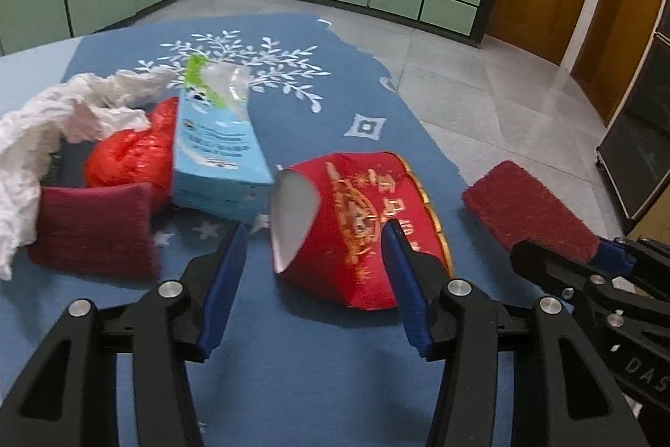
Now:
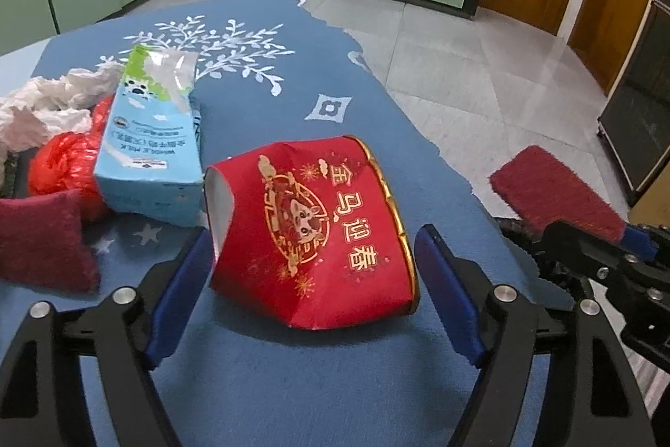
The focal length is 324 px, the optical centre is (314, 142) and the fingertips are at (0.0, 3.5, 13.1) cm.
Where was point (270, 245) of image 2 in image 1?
[339, 237]
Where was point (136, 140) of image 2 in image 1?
[205, 142]
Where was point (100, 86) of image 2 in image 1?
[148, 89]
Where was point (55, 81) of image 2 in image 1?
[103, 79]
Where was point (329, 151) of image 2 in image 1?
[376, 163]
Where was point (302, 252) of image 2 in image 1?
[359, 245]
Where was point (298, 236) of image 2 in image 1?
[355, 231]
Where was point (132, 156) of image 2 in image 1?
[205, 156]
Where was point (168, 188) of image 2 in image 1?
[242, 186]
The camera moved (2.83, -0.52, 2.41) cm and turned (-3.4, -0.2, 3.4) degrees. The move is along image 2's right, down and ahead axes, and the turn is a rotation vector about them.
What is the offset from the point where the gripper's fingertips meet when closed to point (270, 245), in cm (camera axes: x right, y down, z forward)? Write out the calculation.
Match in image 1: (339, 237)
Lens distortion: small
Corrected for the turn = (339, 237) rotated by (3.4, 0.2, -3.4) degrees = (345, 215)
Disparity in x = 345 - 270 = 75 px
Pixels from centre = 345 - 314 = 31 px
Depth = (focal length * move right - pixels from centre * move ahead) / disparity = (324 * 2.83 - 31 * 2.41) / 75 = (916.92 - 74.71) / 75 = 842.21 / 75 = 11.2 cm
Right of the camera: about -1.6 cm
Down from the camera: about 3.7 cm
Offset = (right, down, depth) - fingertips = (-1.6, 3.7, 11.2) - (0.0, 3.5, 13.1) = (-1.6, 0.2, -1.9) cm
Would the fingertips close on that exact spot? yes
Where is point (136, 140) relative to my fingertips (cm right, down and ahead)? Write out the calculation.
Match in image 1: (205, 142)
Lens distortion: too large to triangulate
Estimated depth: about 13.6 cm
Right of the camera: about -8.4 cm
Down from the camera: about -0.1 cm
Offset = (right, down, depth) - fingertips = (-8.4, -0.1, 13.6) - (0.0, 3.5, 13.1) = (-8.4, -3.6, 0.5) cm
Would the fingertips close on that exact spot? no
